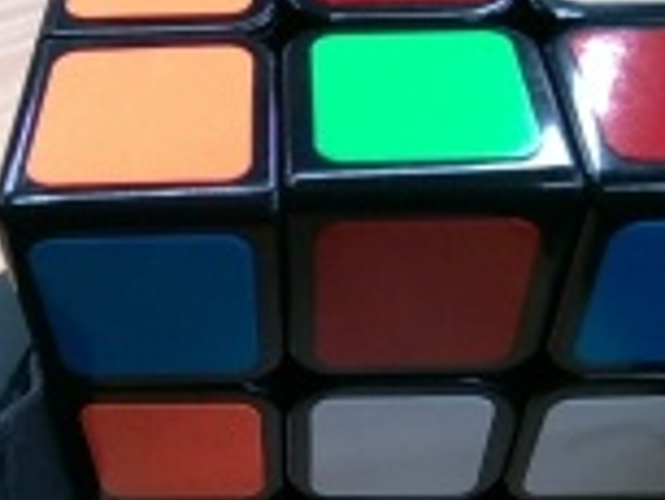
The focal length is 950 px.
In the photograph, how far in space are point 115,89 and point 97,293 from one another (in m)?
0.017

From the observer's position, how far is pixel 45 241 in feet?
0.237

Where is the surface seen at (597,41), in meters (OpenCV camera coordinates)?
(0.022, -0.018, 0.082)

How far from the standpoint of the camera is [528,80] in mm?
79

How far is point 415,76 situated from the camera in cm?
7.9

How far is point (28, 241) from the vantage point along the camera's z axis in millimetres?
72

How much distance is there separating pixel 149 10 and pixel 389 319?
3.5cm

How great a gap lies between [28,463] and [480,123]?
4.8 centimetres

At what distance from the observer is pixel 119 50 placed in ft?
0.267

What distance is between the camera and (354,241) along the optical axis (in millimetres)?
74

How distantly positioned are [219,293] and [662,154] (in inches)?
1.42

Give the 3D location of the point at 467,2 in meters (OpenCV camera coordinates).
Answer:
(0.012, -0.022, 0.085)

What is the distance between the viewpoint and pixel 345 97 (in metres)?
0.077

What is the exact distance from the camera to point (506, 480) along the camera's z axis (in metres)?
0.097

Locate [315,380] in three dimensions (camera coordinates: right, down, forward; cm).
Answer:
(-0.2, 1.2, 8.5)

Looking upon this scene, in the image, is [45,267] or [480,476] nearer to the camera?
[45,267]

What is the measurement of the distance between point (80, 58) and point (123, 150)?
1.2 centimetres

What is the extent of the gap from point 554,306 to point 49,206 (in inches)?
1.63

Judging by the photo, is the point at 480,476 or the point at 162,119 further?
the point at 480,476

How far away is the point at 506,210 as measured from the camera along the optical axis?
0.238ft
